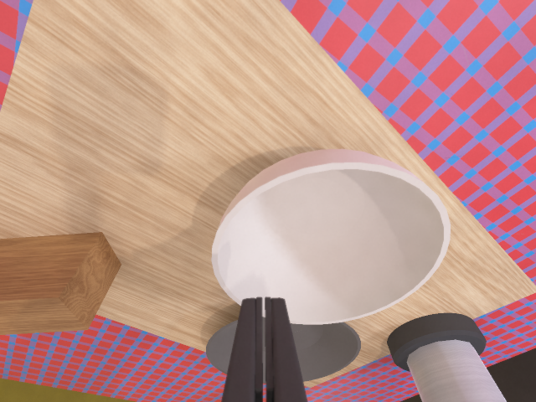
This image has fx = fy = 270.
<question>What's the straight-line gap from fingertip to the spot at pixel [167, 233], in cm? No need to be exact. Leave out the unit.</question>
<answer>12</answer>
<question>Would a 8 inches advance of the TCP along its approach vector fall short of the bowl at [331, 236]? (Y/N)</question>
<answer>N</answer>
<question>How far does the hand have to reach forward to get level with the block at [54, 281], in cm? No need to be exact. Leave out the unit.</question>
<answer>5</answer>
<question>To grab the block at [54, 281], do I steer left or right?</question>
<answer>left</answer>
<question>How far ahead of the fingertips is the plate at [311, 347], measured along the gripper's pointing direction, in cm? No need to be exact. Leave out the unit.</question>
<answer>9</answer>
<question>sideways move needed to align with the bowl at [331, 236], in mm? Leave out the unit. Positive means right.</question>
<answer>48</answer>
